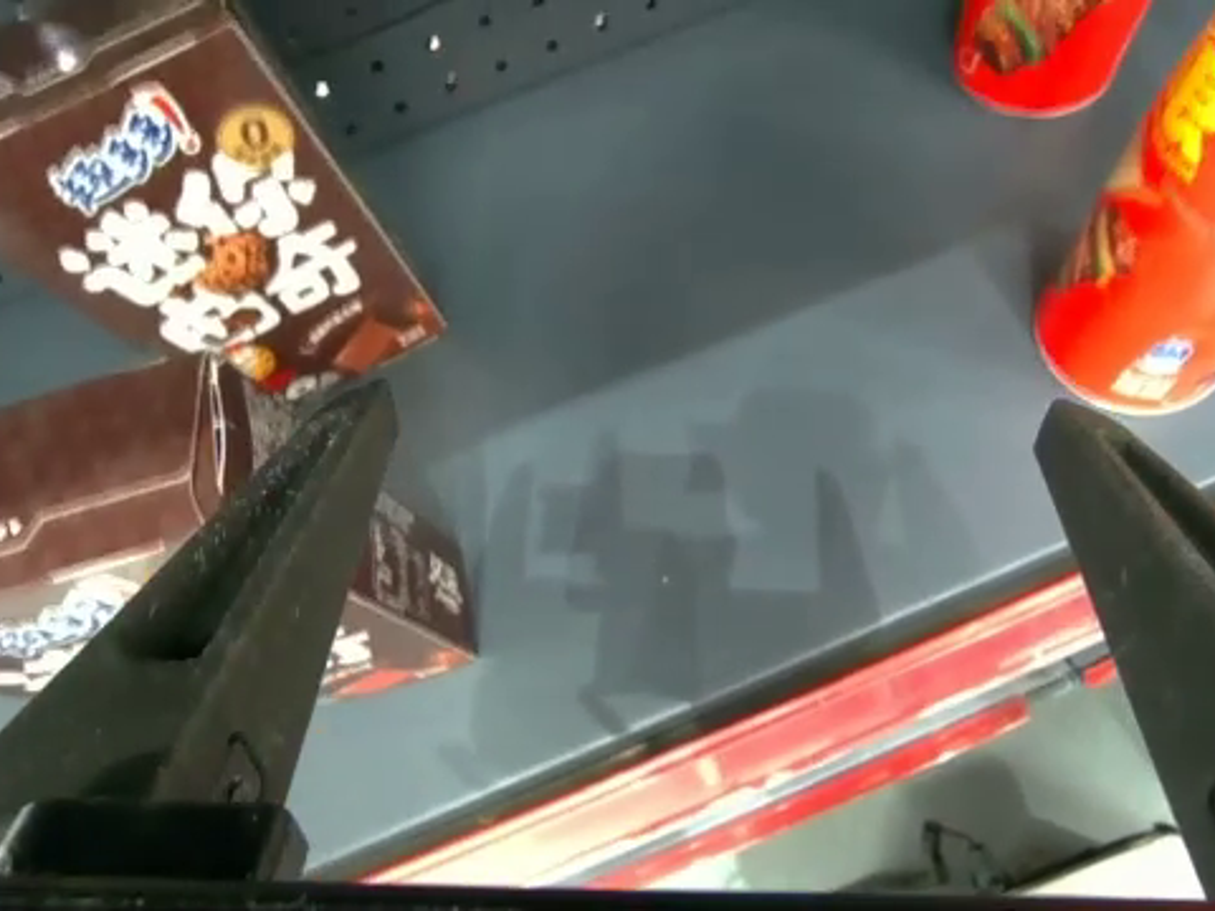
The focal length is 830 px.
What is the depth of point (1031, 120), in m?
0.353
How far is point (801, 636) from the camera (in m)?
0.283
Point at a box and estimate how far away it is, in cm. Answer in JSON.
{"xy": [102, 135], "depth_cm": 21.7}
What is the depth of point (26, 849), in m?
0.060
